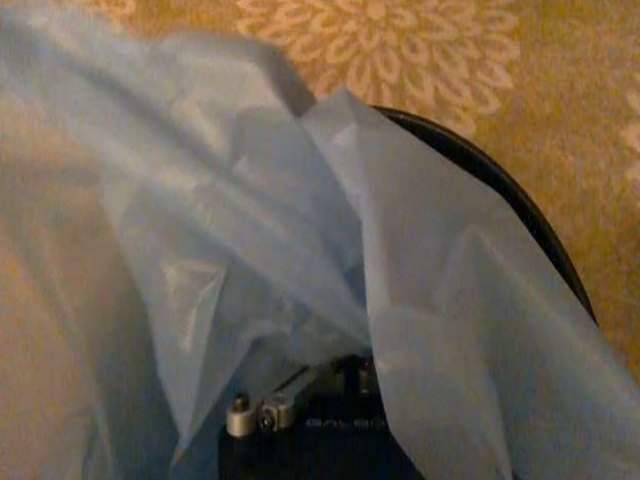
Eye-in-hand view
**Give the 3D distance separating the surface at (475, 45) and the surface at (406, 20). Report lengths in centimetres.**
Around 11.2 centimetres.

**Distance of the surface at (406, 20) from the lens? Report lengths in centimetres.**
It's roughly 53.5 centimetres from the lens.

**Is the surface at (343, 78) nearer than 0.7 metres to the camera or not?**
yes

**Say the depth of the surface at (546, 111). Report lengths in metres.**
About 0.485 metres.

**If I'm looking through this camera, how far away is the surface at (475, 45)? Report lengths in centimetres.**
Approximately 51.8 centimetres.

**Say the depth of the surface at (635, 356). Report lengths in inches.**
That's 15.4 inches.

